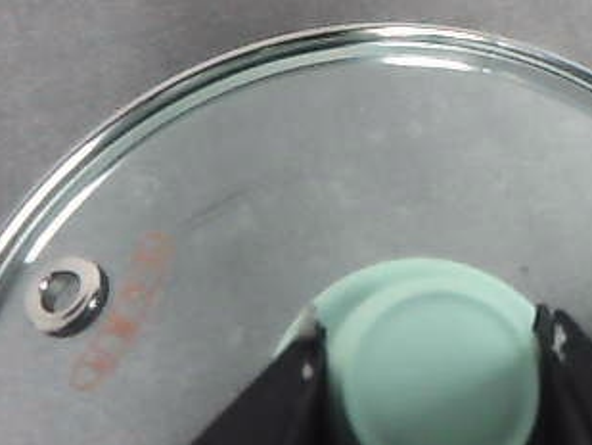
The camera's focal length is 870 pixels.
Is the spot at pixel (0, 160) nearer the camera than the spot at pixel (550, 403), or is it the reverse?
The spot at pixel (550, 403).
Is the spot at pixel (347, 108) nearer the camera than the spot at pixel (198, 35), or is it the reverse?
The spot at pixel (347, 108).
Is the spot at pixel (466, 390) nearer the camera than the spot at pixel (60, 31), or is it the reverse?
The spot at pixel (466, 390).
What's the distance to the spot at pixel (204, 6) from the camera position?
41.2 centimetres.
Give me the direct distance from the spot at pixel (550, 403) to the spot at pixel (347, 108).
9.1 centimetres.
